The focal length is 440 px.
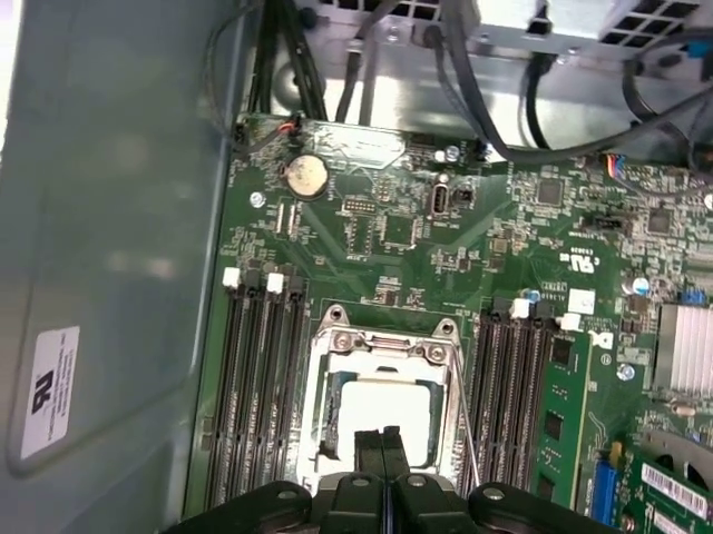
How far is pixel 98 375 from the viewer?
0.427ft

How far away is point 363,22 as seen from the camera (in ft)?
0.772

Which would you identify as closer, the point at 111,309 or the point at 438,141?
the point at 111,309

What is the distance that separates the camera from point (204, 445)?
0.705 ft

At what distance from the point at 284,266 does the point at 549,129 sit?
0.523ft

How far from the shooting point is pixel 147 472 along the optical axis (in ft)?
0.583

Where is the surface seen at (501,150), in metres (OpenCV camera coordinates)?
(0.068, -0.056, 0.204)

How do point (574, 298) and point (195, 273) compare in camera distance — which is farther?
point (574, 298)

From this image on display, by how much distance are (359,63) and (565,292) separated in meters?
0.162

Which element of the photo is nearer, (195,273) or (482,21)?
(482,21)

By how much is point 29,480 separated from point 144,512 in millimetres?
92

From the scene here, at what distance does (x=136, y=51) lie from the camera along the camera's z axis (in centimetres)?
12.5

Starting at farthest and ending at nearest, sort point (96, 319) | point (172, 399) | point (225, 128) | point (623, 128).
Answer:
point (623, 128) > point (225, 128) > point (172, 399) > point (96, 319)

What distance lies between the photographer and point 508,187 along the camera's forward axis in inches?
8.80

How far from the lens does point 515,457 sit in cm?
21.5

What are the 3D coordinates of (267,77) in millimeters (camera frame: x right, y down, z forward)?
(-47, -105, 238)

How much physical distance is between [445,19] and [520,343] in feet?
0.483

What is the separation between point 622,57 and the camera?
23.9cm

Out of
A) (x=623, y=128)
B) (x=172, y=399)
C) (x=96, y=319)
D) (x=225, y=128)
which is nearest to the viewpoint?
(x=96, y=319)

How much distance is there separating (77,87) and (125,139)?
0.089ft

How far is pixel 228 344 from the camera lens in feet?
0.708

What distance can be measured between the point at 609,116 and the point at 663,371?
136 mm

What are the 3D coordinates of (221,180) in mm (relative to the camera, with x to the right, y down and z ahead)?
(-65, -45, 217)
